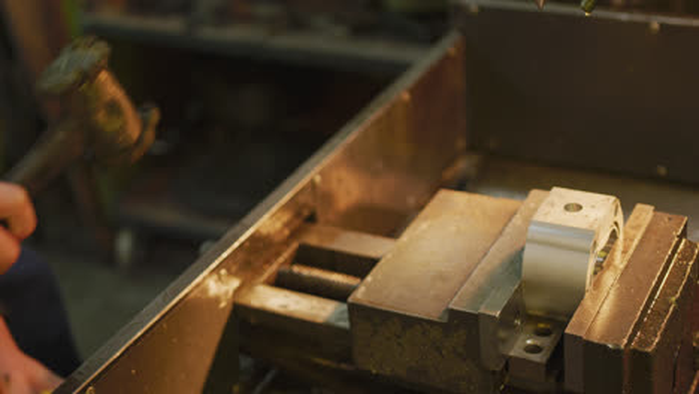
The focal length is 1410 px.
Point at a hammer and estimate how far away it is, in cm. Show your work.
Position in the image: (84, 117)
Edges: (35, 193), (109, 49)
Apparent size = sqrt((109 - 35)^2 + (193 - 49)^2) = 162 px
Real size: about 14.3 cm
Distance from the camera = focal length * real size / apparent size = 1410 * 14.3 / 162 = 124.5 cm
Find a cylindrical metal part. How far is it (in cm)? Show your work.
Position in the image: (317, 281)
Edges: (277, 275), (356, 287)
Apparent size = sqrt((356 - 277)^2 + (287 - 275)^2) = 80 px
Real size: about 7.2 cm
Distance from the camera = focal length * real size / apparent size = 1410 * 7.2 / 80 = 126.9 cm
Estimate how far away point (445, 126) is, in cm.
157.2
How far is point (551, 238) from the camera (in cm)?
108.4
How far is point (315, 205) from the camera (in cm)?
134.6
